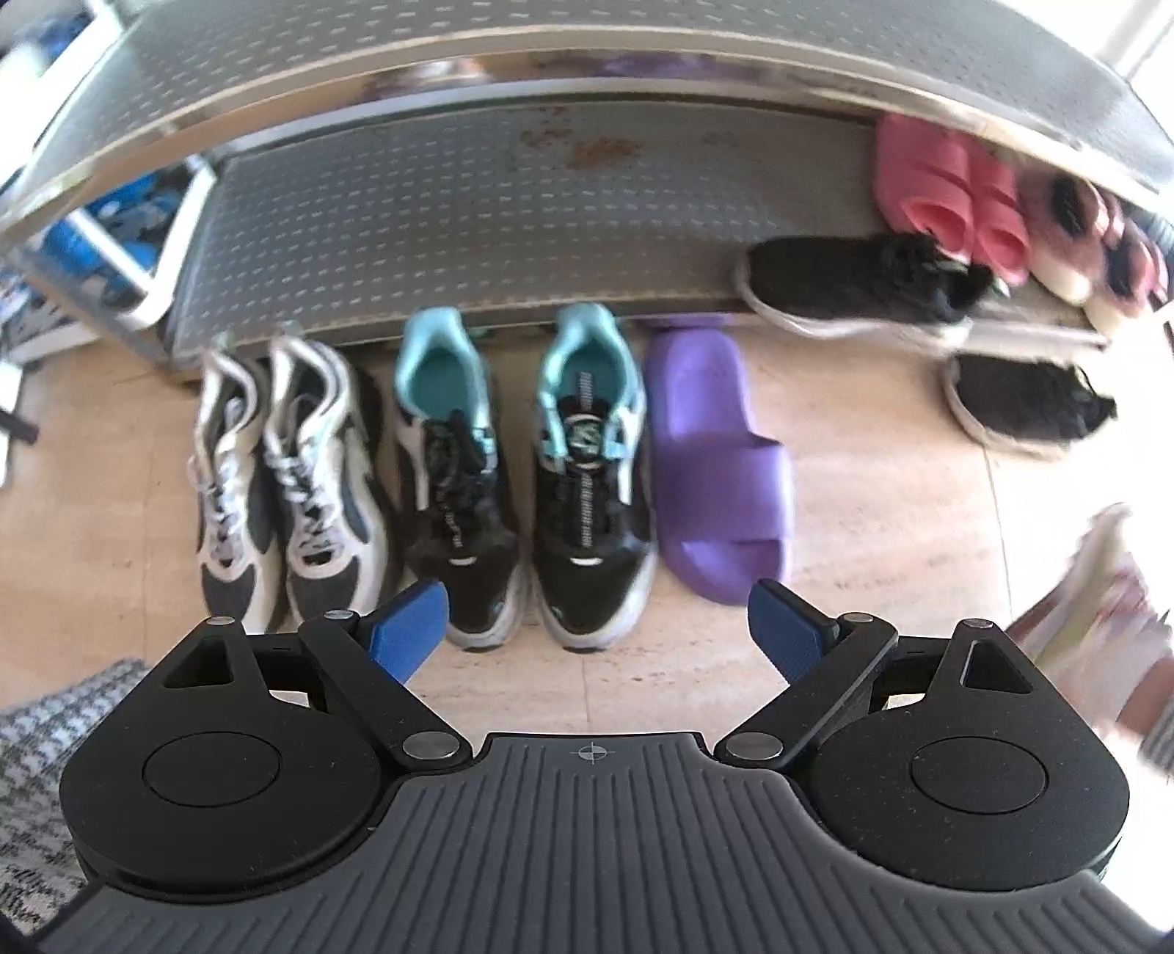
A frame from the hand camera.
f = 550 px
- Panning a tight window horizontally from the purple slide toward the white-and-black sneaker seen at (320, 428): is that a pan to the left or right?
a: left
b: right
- a: left
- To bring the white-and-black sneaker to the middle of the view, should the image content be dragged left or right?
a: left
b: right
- b: right
